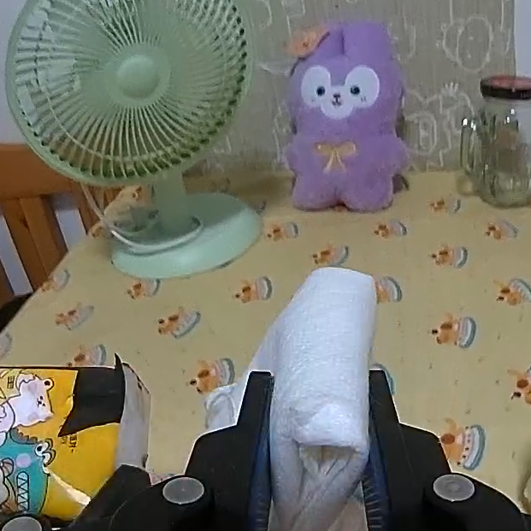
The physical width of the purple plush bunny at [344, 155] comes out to 12.0 centimetres.
